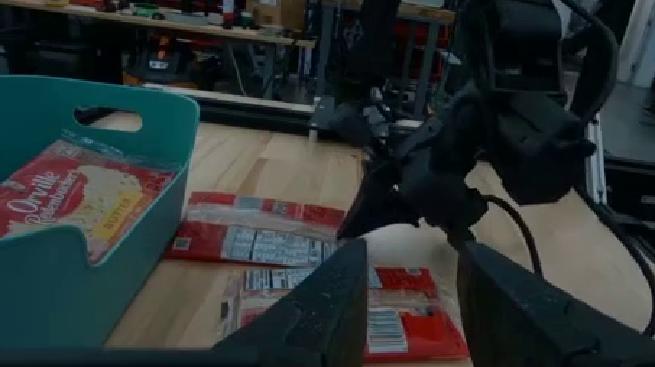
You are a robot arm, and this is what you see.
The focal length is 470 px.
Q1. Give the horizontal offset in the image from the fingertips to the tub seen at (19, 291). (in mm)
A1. Left 178 mm.

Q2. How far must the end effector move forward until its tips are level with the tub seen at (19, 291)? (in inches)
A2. About 4 in.

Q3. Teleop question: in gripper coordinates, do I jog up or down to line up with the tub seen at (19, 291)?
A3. Down.

